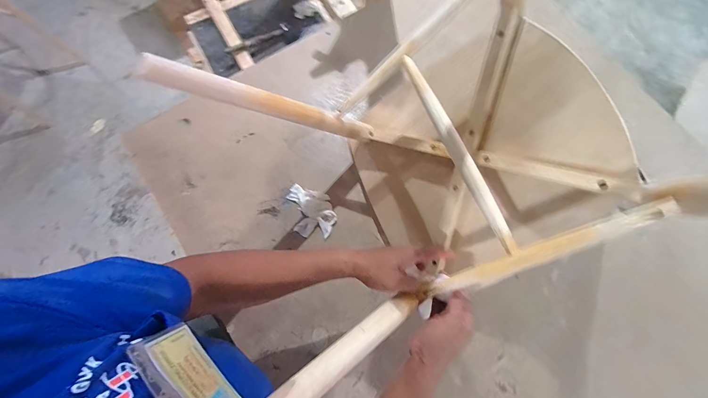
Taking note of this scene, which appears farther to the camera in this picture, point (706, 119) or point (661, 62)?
point (661, 62)

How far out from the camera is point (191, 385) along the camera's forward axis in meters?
0.247

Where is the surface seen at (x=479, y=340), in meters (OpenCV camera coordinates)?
(0.271, 0.306, 0.652)

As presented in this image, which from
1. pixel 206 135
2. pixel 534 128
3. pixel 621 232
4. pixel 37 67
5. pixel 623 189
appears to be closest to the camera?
pixel 621 232

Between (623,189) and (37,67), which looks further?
(37,67)

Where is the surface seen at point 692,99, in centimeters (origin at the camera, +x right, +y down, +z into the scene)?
(164.4, -48.2, 146.5)

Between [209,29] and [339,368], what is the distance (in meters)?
1.440

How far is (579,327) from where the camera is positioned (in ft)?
2.190

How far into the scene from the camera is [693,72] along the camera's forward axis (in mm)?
1512

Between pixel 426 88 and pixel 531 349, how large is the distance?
1.945 feet

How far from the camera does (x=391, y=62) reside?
0.509 m

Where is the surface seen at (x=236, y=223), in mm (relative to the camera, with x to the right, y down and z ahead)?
(-277, 58, 710)

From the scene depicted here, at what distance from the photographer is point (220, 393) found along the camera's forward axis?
268 mm

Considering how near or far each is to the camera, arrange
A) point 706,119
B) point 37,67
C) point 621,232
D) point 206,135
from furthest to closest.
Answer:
point 37,67 → point 706,119 → point 206,135 → point 621,232

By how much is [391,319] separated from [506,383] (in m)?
0.392

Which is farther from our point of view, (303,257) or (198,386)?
(303,257)

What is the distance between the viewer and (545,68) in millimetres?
468

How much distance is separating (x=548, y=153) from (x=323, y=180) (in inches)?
18.31

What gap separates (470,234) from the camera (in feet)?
1.866

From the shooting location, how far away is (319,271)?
449 millimetres

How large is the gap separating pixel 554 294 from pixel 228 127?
85.9 centimetres

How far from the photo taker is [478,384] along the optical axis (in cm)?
62.4
